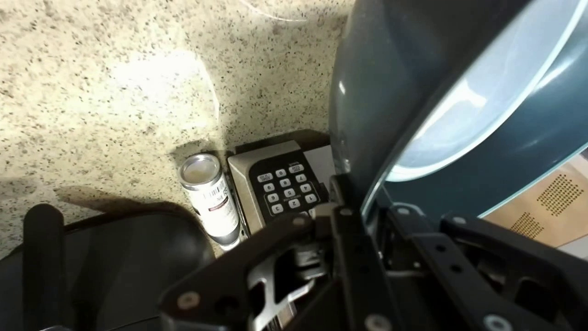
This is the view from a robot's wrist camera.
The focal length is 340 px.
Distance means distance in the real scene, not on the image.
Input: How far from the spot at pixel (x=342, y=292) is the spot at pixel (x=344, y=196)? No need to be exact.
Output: 0.06 metres
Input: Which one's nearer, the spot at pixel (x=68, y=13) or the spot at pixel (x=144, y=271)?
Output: The spot at pixel (x=68, y=13)
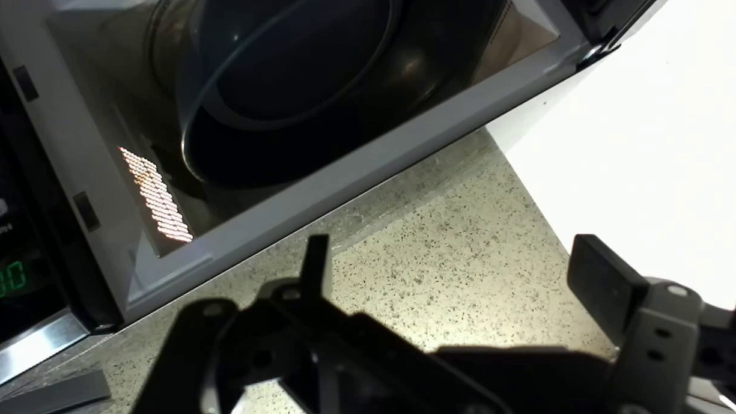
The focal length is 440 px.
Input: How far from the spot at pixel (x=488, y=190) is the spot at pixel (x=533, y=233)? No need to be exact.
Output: 0.09 metres
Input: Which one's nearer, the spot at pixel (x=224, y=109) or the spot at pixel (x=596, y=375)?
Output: The spot at pixel (x=596, y=375)
